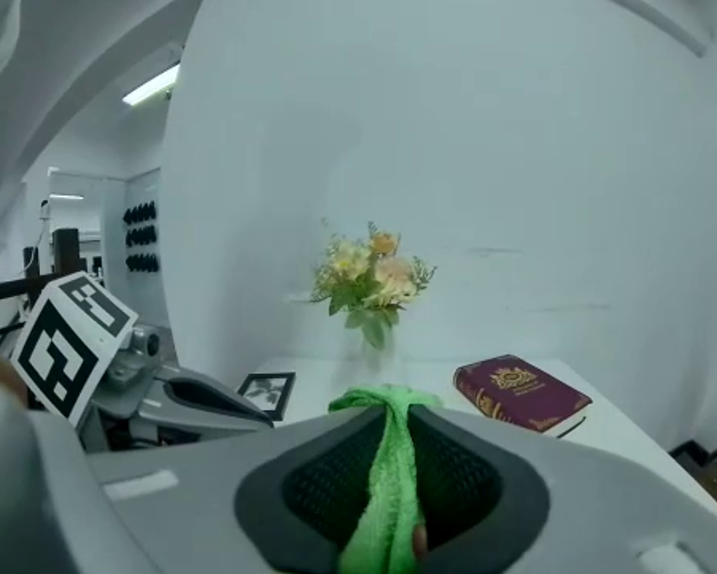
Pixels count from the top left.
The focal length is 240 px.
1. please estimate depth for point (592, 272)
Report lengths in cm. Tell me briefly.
Looks like 46.0cm.
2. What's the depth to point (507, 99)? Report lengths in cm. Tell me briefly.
It's about 44.2cm away.
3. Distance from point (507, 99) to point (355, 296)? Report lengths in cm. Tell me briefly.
They're about 62.7cm apart.
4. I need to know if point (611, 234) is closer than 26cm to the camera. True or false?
false
